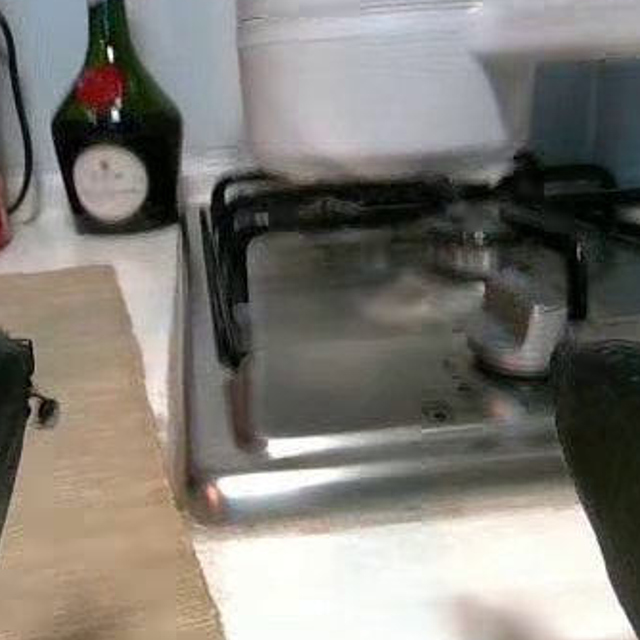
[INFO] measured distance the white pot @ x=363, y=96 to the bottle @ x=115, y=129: 19.1 centimetres
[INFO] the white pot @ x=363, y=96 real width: 8.7 centimetres
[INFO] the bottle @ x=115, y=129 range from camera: 53.6 centimetres
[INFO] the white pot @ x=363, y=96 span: 16.5 centimetres
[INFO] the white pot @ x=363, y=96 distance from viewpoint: 42.1 centimetres
